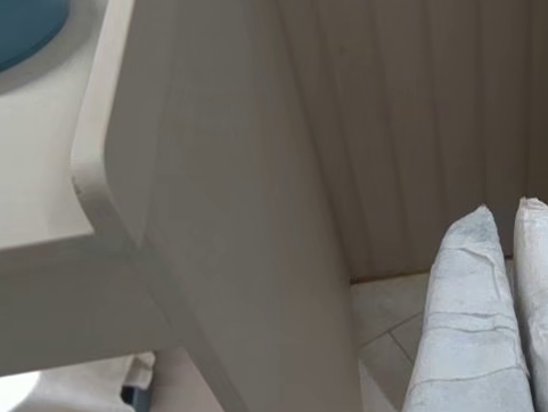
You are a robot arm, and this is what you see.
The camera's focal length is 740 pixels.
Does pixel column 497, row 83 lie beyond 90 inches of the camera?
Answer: no
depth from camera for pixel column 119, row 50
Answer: 0.366 meters from the camera.
